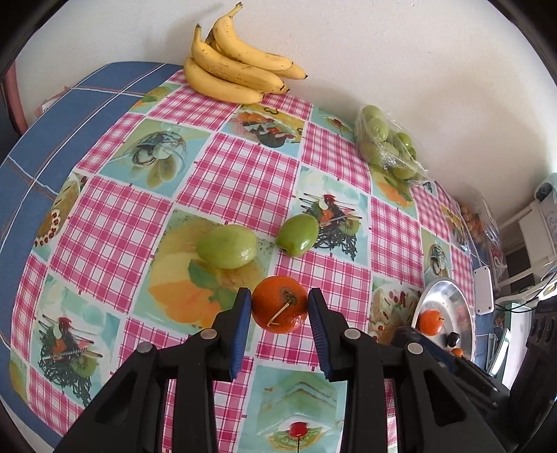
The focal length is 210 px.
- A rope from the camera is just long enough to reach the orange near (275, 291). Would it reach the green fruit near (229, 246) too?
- no
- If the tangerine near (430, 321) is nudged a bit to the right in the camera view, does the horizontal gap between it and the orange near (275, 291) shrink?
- no
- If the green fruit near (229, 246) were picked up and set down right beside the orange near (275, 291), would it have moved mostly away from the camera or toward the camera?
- toward the camera
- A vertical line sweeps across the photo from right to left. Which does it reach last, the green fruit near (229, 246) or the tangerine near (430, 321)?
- the green fruit
